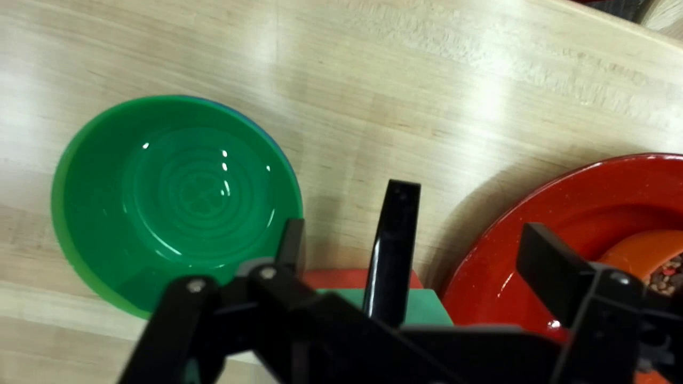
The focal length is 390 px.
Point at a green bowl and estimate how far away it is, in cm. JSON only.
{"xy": [175, 186], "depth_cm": 23.2}
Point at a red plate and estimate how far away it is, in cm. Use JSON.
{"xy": [497, 251], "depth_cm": 25.0}
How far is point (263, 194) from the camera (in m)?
0.231
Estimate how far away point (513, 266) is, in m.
0.266
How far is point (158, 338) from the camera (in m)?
0.086
